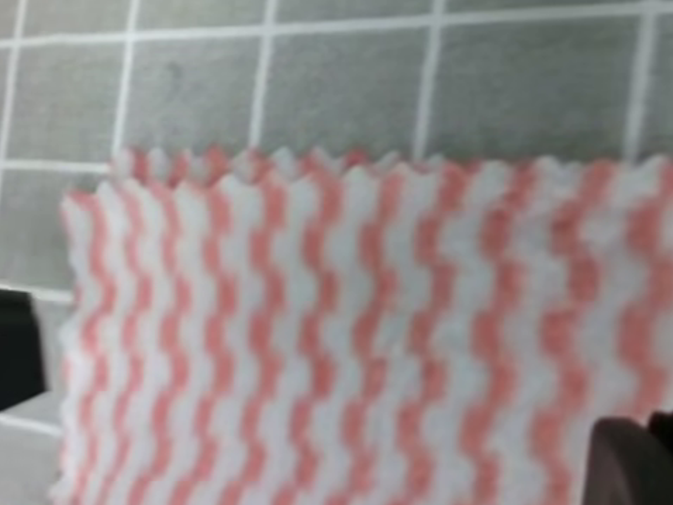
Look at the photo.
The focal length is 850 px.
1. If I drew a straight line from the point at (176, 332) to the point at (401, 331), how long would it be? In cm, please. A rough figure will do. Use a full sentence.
The direct distance between the point at (176, 332) and the point at (401, 331) works out to 7 cm.
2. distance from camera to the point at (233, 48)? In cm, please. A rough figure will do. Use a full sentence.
Looking through the camera, the point at (233, 48) is about 24 cm away.
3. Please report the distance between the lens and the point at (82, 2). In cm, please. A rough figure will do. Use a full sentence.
The estimated depth of the point at (82, 2) from the camera is 26 cm.
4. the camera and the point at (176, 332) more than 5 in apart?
yes
